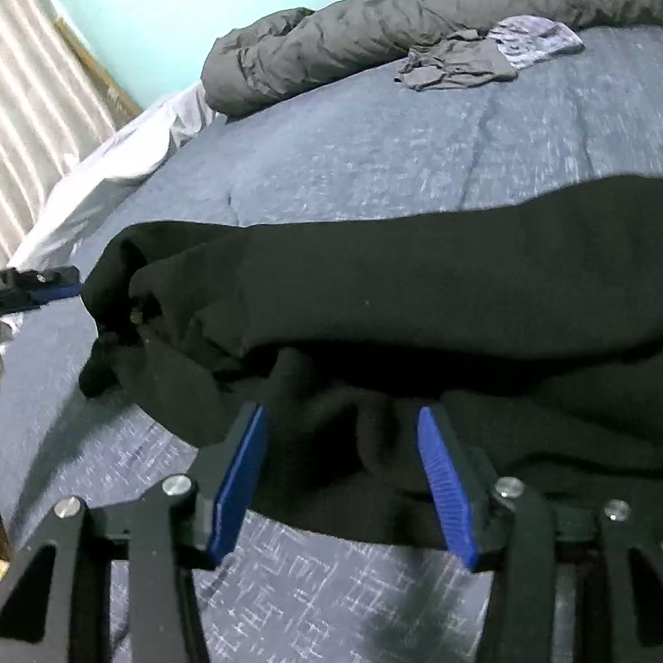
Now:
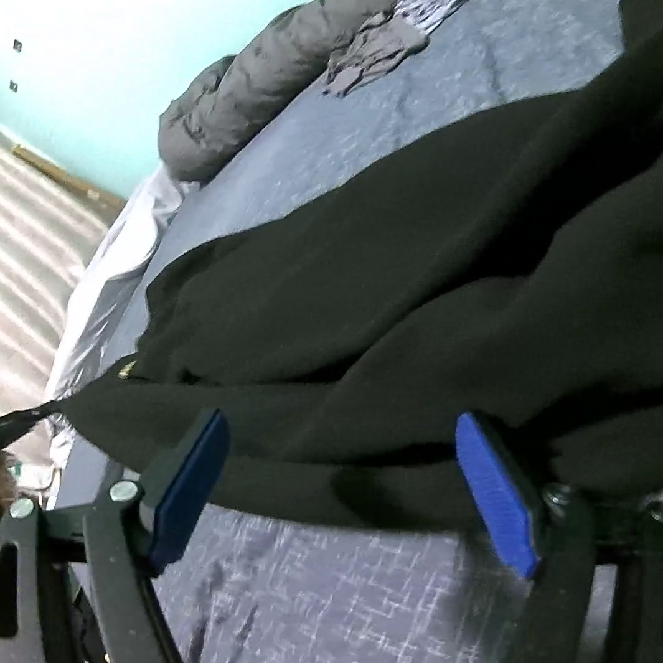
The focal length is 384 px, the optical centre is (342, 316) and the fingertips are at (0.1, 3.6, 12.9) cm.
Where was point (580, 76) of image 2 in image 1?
[662, 172]
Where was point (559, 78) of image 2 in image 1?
[643, 165]
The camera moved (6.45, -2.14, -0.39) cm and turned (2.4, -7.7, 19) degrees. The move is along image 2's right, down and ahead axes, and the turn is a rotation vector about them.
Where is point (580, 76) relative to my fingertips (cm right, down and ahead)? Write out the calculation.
In image 1: (662, 172)
Lens distortion: too large to triangulate
Depth by eye ~ 18.5 cm
Right of the camera ~ 16.3 cm
Down from the camera ~ -16.4 cm
Offset = (right, down, depth) - fingertips = (16.3, -16.4, 18.5) - (0.1, 3.6, 12.9) = (16.2, -20.0, 5.6) cm
Between the fingers? no
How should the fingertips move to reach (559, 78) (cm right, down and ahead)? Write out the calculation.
In image 1: (643, 165)
Lens distortion: too large to triangulate
Depth by eye ~ 20.0 cm
Right of the camera ~ 15.5 cm
Down from the camera ~ -16.9 cm
Offset = (right, down, depth) - fingertips = (15.5, -16.9, 20.0) - (0.1, 3.6, 12.9) = (15.4, -20.5, 7.1) cm
Between the fingers? no
